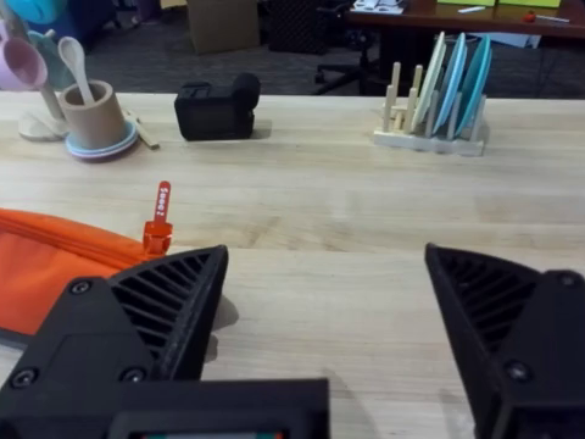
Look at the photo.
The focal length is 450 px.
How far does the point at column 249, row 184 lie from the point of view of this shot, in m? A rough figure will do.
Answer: 0.48 meters
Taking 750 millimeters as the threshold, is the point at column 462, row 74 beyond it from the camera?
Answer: no
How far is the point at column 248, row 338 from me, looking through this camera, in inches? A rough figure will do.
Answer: 13 inches
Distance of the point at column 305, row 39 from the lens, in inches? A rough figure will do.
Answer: 119 inches
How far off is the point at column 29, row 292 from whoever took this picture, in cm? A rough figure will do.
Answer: 30 centimeters
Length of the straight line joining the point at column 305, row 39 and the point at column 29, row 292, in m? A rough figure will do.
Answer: 3.01 meters
